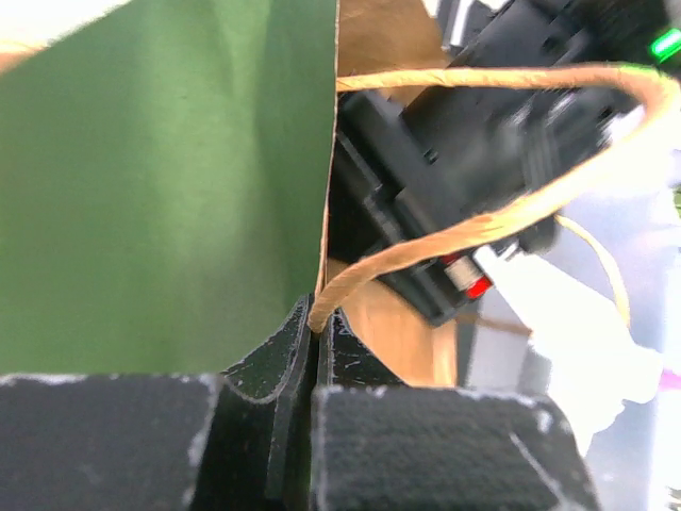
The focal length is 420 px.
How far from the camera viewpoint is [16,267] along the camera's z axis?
17.9 centimetres

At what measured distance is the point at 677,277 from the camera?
1.853 feet

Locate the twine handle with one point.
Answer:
(500, 218)

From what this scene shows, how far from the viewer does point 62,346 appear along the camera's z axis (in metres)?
0.180

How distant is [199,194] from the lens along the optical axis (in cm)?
17.5

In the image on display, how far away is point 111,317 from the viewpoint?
0.177 meters

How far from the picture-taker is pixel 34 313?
0.591 ft

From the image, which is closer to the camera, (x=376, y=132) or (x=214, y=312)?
(x=376, y=132)

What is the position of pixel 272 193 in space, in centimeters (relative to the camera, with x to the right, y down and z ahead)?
(-2.7, -2.7, 17.2)

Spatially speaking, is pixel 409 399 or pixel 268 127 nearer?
pixel 409 399

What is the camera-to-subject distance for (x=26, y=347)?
181 mm

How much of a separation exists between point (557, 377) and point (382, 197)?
0.084m

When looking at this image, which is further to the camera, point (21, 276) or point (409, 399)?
point (21, 276)

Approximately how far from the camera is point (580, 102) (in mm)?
130

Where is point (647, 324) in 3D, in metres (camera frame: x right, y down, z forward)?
(0.395, 0.084, 0.528)

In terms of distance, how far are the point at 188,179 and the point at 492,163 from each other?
12.0 centimetres

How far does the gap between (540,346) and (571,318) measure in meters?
0.015
